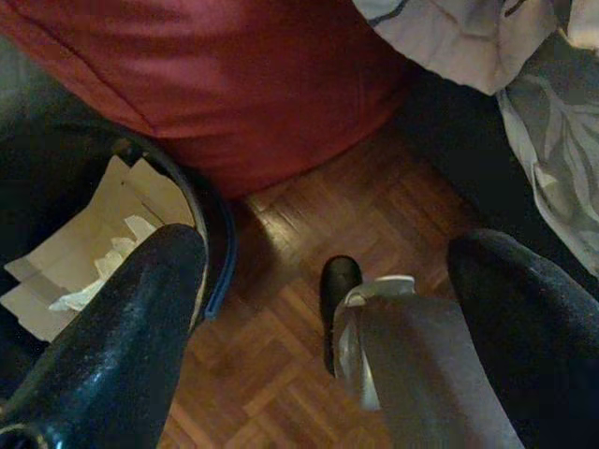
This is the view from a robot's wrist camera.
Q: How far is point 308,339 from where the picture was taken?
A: 62.8 cm
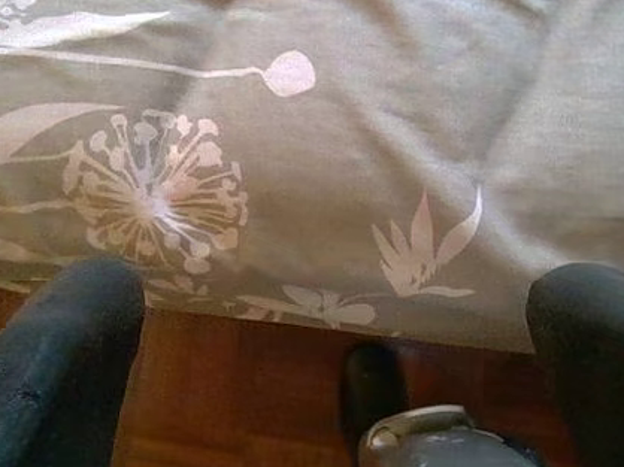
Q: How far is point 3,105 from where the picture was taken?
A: 26.0 cm
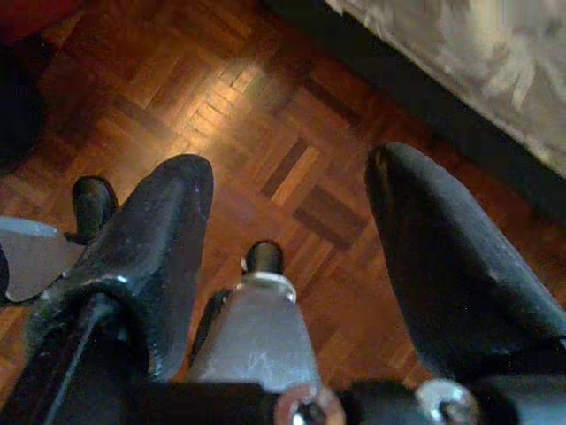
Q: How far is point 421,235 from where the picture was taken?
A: 7.0 cm
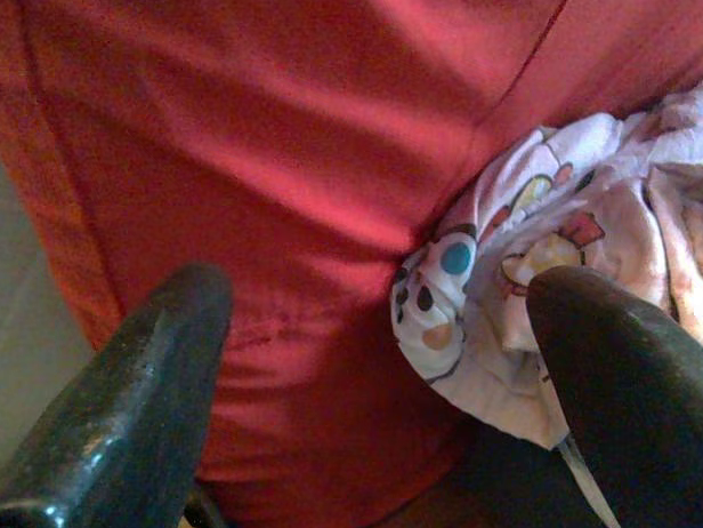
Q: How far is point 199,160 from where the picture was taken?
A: 17.7 cm
